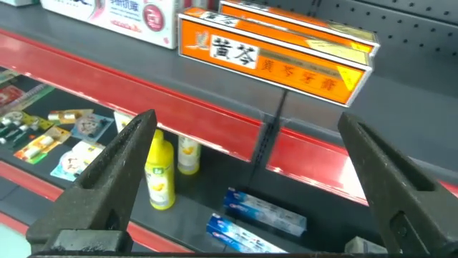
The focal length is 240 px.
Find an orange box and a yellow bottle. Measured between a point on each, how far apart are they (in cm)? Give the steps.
Orange box: at (310, 65), depth ≈ 22.6 cm
Yellow bottle: at (159, 160), depth ≈ 44.3 cm
Offset across the image ≈ 23.8 cm
Depth offset = 44.3 - 22.6 = 21.7 cm
Distance = sqrt(offset across the image^2 + depth offset^2) = sqrt(23.8^2 + 21.7^2) = 32.2 cm
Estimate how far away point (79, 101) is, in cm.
76.7
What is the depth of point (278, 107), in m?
0.227
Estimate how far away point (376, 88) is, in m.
0.281
